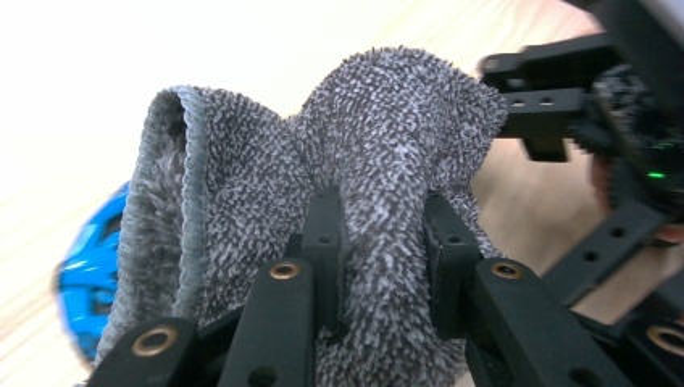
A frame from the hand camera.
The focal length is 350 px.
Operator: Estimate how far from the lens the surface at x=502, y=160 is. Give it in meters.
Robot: roughly 0.198 meters
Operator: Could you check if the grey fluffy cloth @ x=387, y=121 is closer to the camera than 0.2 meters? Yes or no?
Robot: yes
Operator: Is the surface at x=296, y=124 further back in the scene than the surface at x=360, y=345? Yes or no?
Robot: yes
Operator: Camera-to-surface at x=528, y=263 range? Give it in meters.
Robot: roughly 0.167 meters
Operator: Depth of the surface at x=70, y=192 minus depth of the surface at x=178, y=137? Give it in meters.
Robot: roughly 0.053 meters
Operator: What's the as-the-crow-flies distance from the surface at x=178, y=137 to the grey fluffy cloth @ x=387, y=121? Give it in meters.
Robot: roughly 0.062 meters
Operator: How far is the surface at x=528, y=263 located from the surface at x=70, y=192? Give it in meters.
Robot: roughly 0.214 meters
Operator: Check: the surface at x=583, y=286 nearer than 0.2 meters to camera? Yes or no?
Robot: yes
